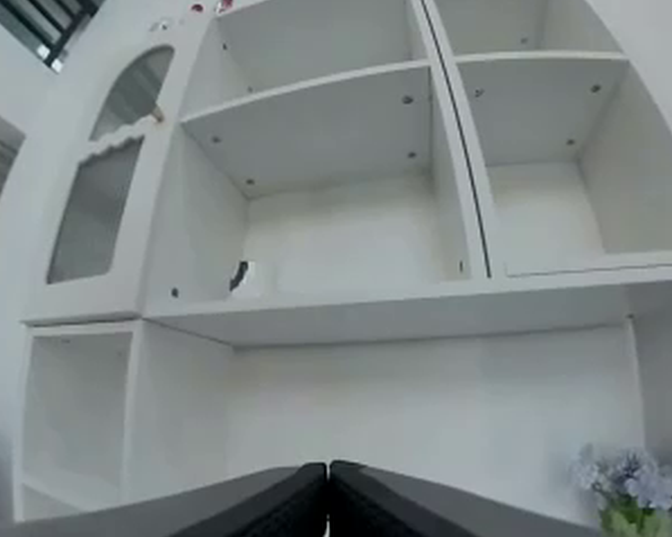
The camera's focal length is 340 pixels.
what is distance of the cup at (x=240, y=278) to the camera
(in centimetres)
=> 50.4 cm.
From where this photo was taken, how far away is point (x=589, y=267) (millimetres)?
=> 293 mm.
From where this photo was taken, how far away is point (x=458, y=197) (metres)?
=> 0.355 m.
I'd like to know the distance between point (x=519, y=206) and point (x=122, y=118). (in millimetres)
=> 762 mm.
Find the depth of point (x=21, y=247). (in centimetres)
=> 99.9 cm.
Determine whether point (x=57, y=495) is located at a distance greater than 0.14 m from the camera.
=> Yes.
